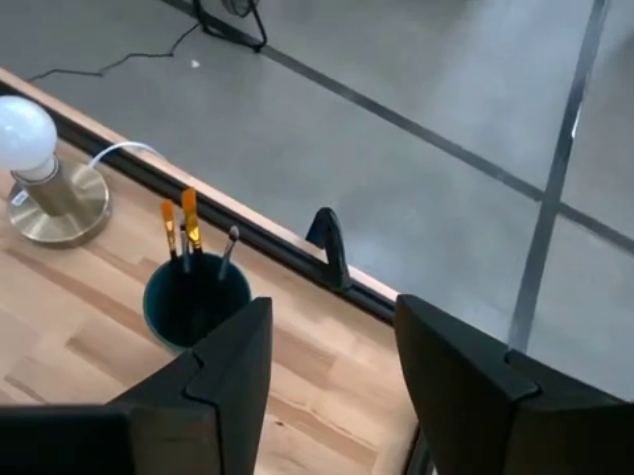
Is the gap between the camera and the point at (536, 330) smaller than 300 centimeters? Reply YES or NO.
YES

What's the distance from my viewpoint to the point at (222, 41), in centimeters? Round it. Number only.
186

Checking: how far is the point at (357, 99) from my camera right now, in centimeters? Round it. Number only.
189

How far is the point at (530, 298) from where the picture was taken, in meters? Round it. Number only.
1.61

